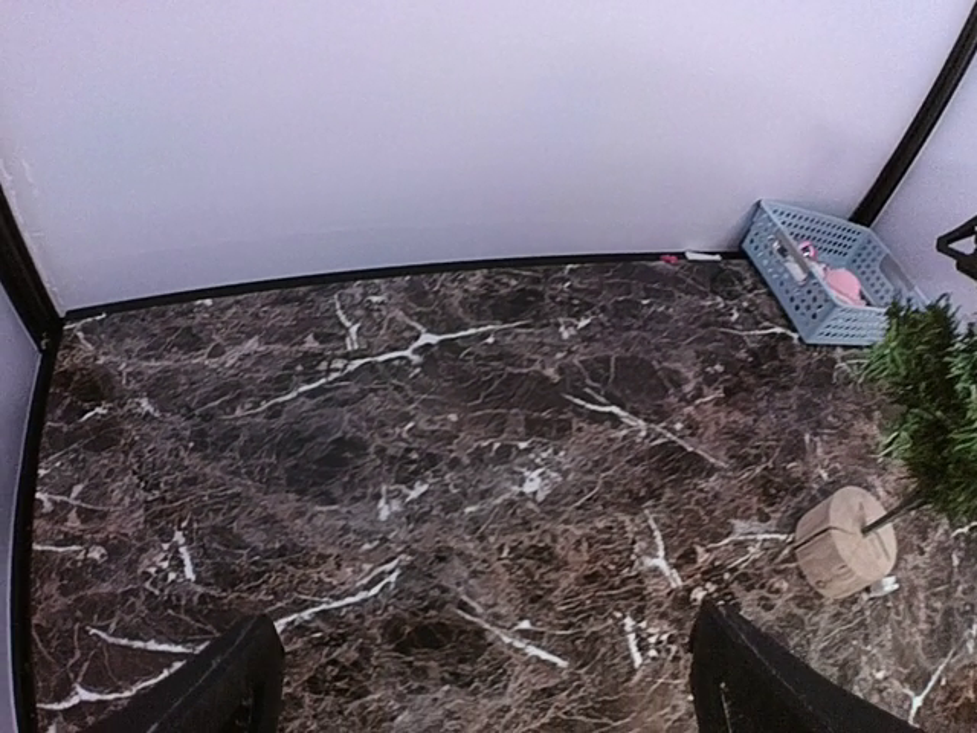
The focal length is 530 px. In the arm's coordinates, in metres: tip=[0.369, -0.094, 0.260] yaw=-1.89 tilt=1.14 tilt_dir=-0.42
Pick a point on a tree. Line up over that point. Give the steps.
Tree: pixel (924, 362)
Spot straight below the gripper: (407, 711)
Gap right in the image ~ 0.296 m
Gap up in the image ~ 0.145 m
Image right, in the arm's axes = (cos(yaw), sin(yaw)) = (cos(-1.89), sin(-1.89)) = (-0.314, -0.949)
Image up, in the arm's axes = (-sin(yaw), cos(yaw)) = (0.949, -0.314)
Move = gap right * image right + gap up * image up = 0.296 * (-0.314, -0.949) + 0.145 * (0.949, -0.314) = (0.045, -0.326) m
Target = tip + move = (0.369, -0.094) + (0.045, -0.326) = (0.414, -0.420) m
Distance to move = sqrt(0.045**2 + (-0.326)**2) = 0.329 m
Lined up before moving (within 0.02 m)? 0.329 >= 0.02, so no
